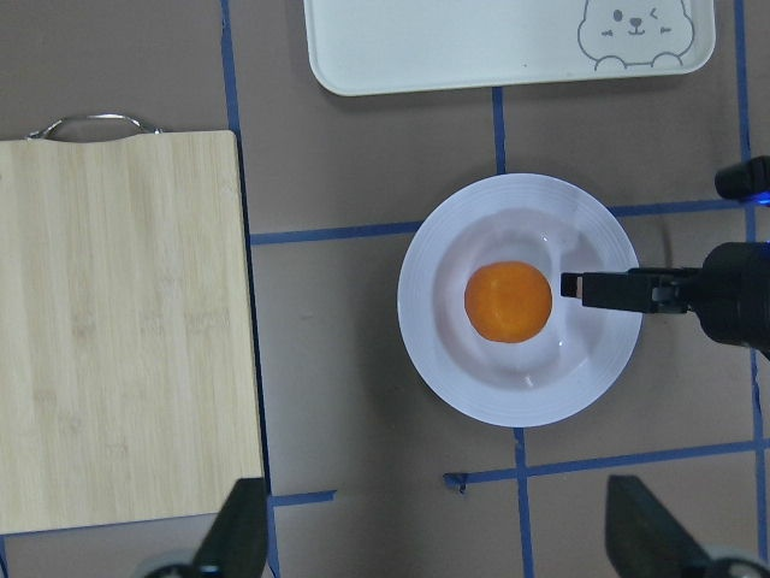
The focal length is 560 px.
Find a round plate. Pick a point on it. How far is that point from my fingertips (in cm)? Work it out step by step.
Where the fingertips would meet: at (431, 491), depth ≈ 16.0 cm
Round plate: at (535, 219), depth ≈ 50.6 cm
Ahead = object depth − fingertip depth = 50.6 − 16.0 = 34.6 cm
Right of the fingertips ≈ 12.2 cm
Down from the fingertips ≈ -12.2 cm
Straight-line distance = √(ahead² + right² + down²) = √(34.6² + 12.2² + (-12.2)²) = 38.7 cm
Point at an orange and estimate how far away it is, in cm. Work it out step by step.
Pixel: (507, 294)
Edge pixels: (465, 302), (551, 302)
Apparent span = 551 − 465 = 86 px
Real span ≈ 7.3 cm
Depth = focal length × real span / apparent span = 560 × 7.3 / 86 = 47.5 cm
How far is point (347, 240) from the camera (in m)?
0.513
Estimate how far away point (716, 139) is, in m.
0.540
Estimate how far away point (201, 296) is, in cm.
49.4
